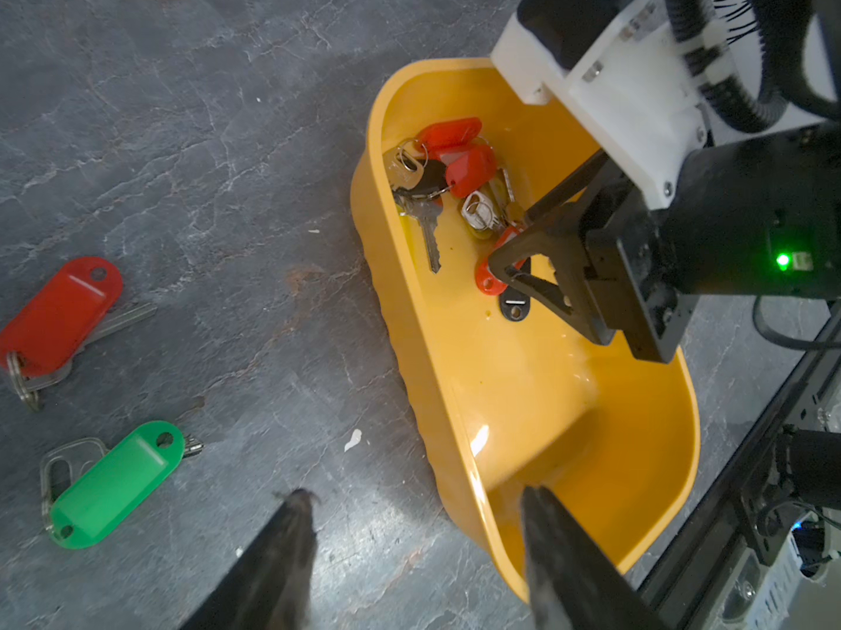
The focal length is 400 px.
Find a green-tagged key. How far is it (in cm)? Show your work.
Pixel: (106, 493)
Edges: (95, 464), (137, 506)
Span in the image = sqrt((137 - 95)^2 + (506 - 464)^2) = 59 px
Actual span ≈ 2.2 cm
Depth = focal length * actual span / span in the image = 400 * 2.2 / 59 = 14.9 cm
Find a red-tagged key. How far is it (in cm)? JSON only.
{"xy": [43, 334], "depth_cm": 15.2}
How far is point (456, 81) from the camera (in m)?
0.201
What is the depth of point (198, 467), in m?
0.172
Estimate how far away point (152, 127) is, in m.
0.186
